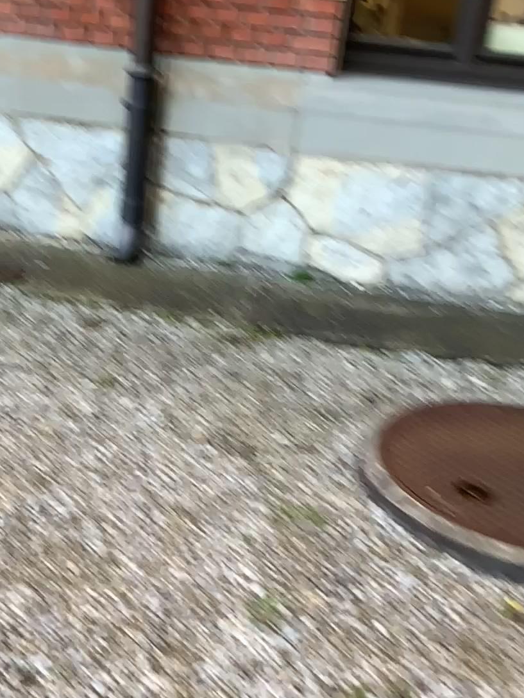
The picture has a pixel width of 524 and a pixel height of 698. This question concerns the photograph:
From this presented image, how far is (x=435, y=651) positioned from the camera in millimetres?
2264

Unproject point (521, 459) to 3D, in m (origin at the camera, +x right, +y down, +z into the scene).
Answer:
(0.75, 0.32, 3.02)

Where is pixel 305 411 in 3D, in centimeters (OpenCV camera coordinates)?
(14, 20, 332)

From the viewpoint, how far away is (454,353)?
3.96 meters

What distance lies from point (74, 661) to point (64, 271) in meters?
2.48

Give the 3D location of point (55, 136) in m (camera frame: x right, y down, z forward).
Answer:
(-0.91, -0.93, 4.41)

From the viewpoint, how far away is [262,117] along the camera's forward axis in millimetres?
4293

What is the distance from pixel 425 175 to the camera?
4315 millimetres

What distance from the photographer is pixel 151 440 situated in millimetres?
3022

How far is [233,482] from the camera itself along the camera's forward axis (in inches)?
112

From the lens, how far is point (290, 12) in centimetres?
422

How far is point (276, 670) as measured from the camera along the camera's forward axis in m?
2.14

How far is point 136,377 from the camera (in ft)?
11.2

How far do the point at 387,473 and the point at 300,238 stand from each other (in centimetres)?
183
